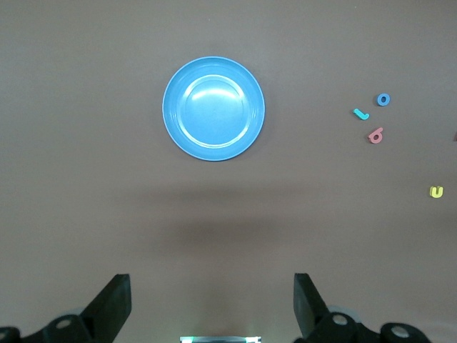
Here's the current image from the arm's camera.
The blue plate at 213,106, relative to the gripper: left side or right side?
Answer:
Hmm, left.
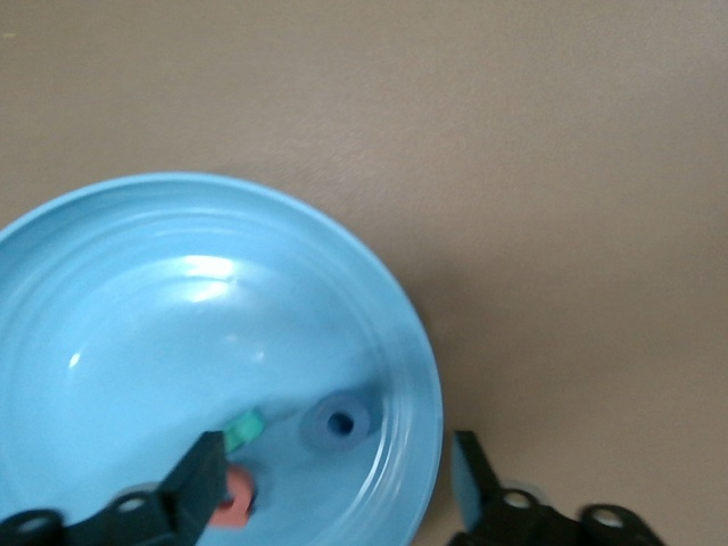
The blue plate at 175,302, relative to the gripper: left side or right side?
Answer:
Hmm, left.
